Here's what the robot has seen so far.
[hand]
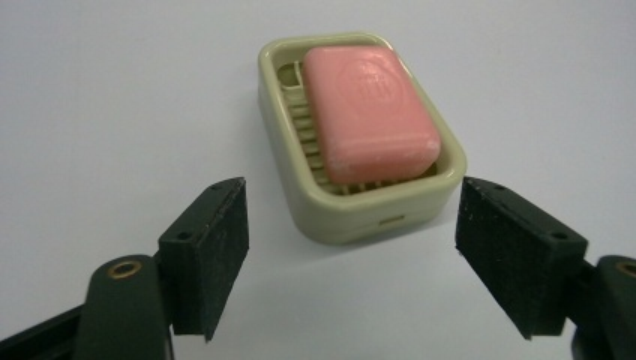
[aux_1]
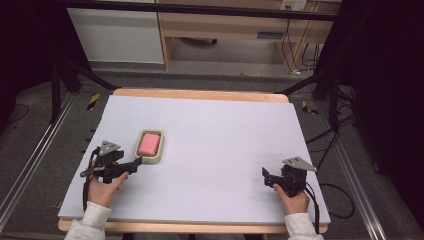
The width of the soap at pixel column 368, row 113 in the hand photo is 2.0 inches.
